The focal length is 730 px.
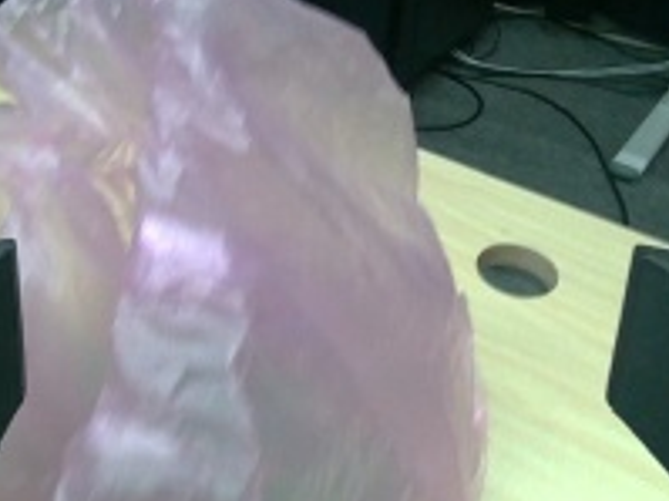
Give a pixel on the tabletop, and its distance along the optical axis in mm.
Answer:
(516, 267), 492 mm

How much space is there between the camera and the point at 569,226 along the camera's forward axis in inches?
20.05

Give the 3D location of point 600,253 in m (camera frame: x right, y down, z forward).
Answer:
(0.167, 0.002, 0.491)

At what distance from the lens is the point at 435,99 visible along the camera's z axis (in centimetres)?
189.5

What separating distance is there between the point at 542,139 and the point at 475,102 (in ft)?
0.691

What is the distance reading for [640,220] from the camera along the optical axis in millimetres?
1571

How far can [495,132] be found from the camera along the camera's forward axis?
1791 millimetres

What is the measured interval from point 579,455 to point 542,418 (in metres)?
0.025

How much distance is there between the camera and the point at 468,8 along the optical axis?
6.522ft

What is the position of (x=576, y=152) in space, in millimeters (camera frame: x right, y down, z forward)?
(546, -225, 1743)

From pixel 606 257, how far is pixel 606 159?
133.8cm

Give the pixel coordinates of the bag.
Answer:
(206, 307)

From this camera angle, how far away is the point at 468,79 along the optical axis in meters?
1.985

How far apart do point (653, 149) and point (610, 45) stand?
594 millimetres

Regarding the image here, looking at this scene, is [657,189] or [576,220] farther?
[657,189]

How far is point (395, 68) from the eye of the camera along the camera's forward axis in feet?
5.690

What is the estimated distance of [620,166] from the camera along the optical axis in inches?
65.87
